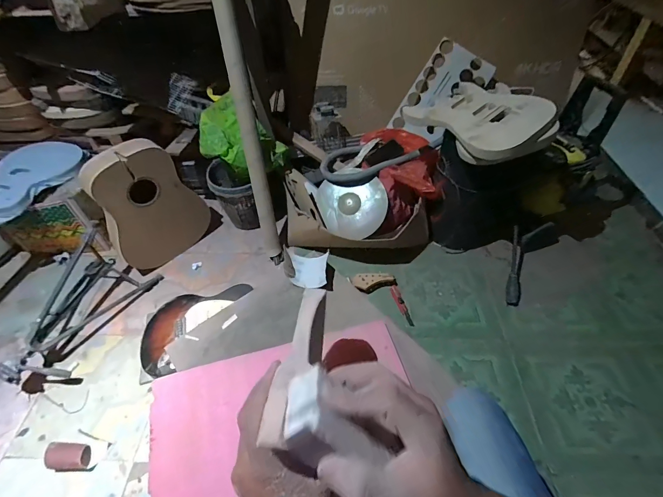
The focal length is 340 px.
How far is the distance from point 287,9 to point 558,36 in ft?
3.614

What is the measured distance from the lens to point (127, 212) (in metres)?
1.240

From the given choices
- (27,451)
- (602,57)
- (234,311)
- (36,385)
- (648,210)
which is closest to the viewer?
(234,311)

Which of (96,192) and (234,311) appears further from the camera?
(96,192)

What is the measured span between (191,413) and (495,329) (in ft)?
3.223

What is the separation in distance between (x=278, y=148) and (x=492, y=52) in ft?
3.452

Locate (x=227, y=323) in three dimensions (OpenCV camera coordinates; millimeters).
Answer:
(-252, 184, 827)

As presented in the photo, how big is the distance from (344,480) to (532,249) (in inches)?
56.86

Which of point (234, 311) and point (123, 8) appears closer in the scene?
point (234, 311)

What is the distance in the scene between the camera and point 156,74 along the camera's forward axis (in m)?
1.317

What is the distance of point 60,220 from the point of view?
4.487 feet

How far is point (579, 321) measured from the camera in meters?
1.272

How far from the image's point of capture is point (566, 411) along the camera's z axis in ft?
3.381

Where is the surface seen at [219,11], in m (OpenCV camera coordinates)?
(-0.333, -0.708, 1.013)

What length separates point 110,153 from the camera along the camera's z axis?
3.661ft

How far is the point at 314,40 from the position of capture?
1.475m

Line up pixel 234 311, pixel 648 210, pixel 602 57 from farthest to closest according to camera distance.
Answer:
pixel 602 57 > pixel 648 210 > pixel 234 311

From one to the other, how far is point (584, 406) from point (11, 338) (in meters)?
1.973

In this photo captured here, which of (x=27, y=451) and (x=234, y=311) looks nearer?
(x=234, y=311)

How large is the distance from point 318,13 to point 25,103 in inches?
50.77

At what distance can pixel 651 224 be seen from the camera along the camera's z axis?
1.349 metres

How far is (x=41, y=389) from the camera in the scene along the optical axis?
3.724 ft

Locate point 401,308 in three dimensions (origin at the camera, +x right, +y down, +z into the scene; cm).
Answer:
(27.0, 23.2, 130.6)
